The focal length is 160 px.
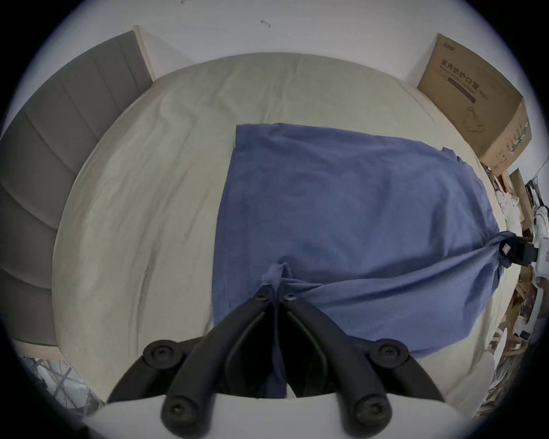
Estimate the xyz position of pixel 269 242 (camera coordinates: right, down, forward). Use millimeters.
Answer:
(-4, 20, 145)

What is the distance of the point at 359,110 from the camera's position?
24.5 cm

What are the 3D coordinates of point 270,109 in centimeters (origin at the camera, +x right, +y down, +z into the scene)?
(-0.8, -18.6, 23.3)

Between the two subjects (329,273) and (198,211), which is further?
(198,211)

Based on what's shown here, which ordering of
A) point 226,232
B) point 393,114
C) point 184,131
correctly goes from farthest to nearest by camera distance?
point 393,114
point 184,131
point 226,232

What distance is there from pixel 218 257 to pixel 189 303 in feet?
0.174

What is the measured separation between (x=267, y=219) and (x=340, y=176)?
0.328 feet

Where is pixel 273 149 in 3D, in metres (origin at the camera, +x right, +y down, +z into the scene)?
(-0.001, -0.089, 0.191)

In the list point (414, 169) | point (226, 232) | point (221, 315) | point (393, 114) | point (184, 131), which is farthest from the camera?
point (393, 114)

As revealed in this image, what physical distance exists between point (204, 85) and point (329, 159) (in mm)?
395

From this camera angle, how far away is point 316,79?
0.308 metres

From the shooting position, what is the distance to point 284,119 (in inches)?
8.67

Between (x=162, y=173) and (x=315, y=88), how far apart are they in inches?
13.82

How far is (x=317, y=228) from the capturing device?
150mm

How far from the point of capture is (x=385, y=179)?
0.177 m

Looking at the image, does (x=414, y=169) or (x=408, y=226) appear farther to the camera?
(x=414, y=169)

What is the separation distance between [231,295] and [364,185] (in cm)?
18.5

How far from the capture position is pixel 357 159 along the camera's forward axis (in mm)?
188

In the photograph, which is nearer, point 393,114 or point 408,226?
point 408,226

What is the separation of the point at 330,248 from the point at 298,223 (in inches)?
1.50

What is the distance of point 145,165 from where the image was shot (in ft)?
0.635

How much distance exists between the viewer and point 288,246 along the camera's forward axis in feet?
0.468

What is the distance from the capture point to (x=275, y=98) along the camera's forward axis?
251mm
